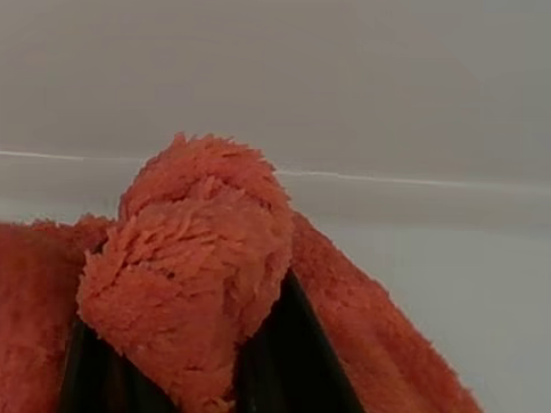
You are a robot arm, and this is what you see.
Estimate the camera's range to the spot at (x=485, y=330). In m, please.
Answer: 0.174 metres
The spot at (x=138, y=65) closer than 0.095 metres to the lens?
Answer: No
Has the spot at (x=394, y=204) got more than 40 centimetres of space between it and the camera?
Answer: No
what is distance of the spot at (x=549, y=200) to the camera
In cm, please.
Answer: 20.3 centimetres
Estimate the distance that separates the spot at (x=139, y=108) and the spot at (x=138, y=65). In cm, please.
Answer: 1.3 centimetres
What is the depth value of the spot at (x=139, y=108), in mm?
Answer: 193 millimetres
